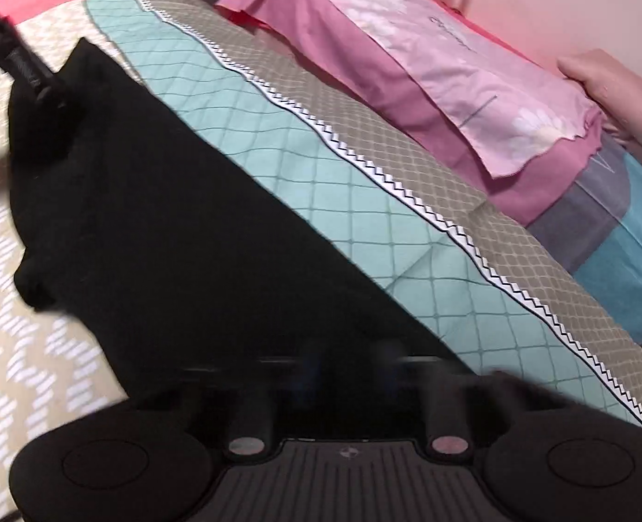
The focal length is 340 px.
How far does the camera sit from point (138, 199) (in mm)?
193

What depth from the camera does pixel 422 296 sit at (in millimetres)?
189

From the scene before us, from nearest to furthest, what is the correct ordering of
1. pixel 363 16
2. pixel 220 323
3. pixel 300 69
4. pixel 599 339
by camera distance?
pixel 220 323 → pixel 599 339 → pixel 300 69 → pixel 363 16

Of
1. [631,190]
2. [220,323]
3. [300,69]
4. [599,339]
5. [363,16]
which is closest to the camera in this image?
[220,323]

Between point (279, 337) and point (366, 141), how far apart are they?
0.558ft

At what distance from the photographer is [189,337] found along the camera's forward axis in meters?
0.158

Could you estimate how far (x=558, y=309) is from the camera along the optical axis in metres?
0.201

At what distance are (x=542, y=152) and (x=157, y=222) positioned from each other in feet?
2.030

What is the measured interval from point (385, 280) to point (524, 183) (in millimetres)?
535

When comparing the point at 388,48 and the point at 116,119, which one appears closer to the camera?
the point at 116,119

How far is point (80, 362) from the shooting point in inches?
5.54

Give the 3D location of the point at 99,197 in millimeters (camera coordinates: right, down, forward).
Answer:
(-143, -40, 188)

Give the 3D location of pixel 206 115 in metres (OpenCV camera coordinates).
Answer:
(-0.092, -0.114, 0.247)

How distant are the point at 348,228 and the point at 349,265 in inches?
1.11

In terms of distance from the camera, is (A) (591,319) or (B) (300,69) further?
(B) (300,69)

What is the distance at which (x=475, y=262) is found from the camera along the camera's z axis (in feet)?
0.687

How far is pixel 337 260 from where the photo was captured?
0.191 m

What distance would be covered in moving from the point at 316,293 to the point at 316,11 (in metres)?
0.800

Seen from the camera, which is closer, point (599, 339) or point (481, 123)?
point (599, 339)

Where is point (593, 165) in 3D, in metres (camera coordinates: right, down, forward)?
(0.500, -0.180, 0.478)

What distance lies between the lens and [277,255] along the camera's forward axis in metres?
0.189

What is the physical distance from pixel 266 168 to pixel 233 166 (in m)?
0.022

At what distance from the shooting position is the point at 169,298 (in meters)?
0.168
